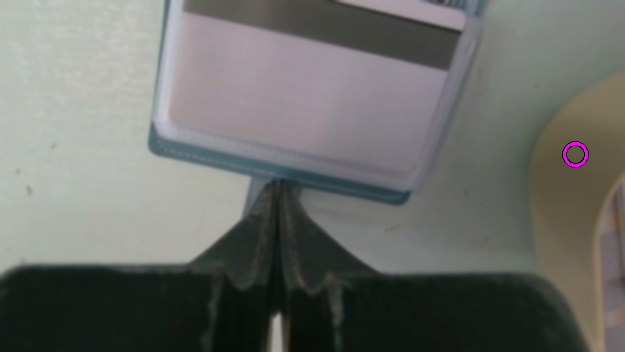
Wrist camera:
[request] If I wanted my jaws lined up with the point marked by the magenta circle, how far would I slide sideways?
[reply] About 9.5 cm to the right, I think.
